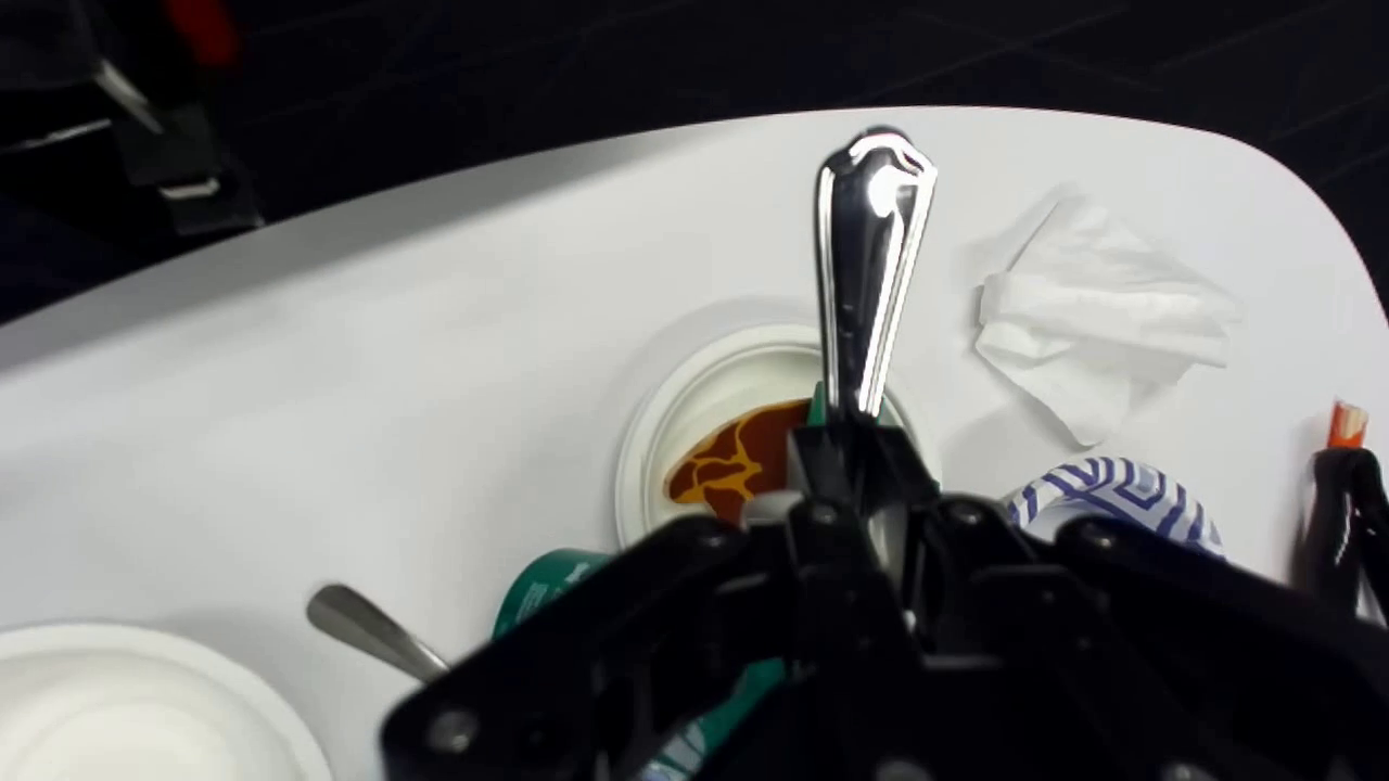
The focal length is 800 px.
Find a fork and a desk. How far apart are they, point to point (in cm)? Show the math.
Fork: pixel (877, 256), depth ≈ 15.7 cm
Desk: pixel (433, 359), depth ≈ 33.0 cm
Difference across the image ≈ 14.6 cm
Depth difference = 33.0 − 15.7 = 17.3 cm
Total distance = √(difference across the image² + depth difference²) = √(14.6² + 17.3²) = 22.6 cm
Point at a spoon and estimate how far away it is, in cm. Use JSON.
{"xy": [374, 631], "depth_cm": 31.6}
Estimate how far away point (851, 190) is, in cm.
15.4
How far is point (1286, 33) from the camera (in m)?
1.558
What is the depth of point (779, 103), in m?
1.252
